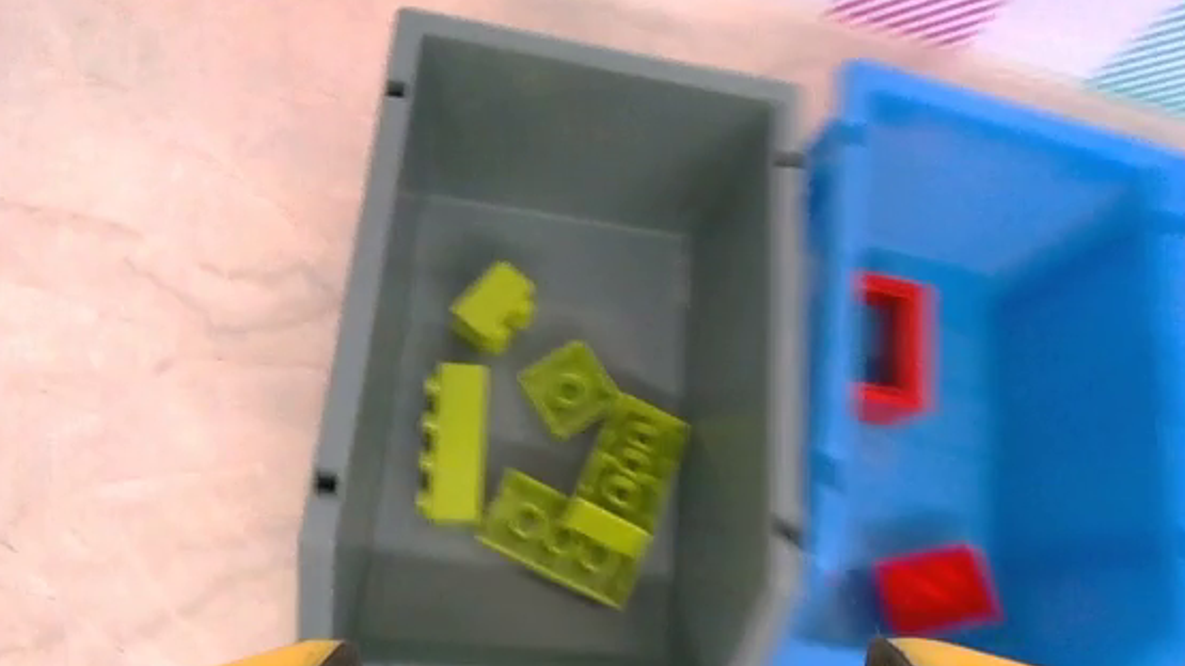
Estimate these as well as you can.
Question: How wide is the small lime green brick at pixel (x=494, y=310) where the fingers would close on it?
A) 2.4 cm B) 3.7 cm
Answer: B) 3.7 cm

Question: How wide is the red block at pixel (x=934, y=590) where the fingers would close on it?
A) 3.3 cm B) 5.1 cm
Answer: A) 3.3 cm

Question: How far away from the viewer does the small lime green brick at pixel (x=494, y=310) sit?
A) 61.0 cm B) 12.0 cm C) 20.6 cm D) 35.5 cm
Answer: D) 35.5 cm

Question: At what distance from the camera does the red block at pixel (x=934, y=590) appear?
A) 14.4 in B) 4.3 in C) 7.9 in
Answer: A) 14.4 in

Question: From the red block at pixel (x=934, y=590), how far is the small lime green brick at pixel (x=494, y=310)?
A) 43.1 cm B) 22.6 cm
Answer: B) 22.6 cm

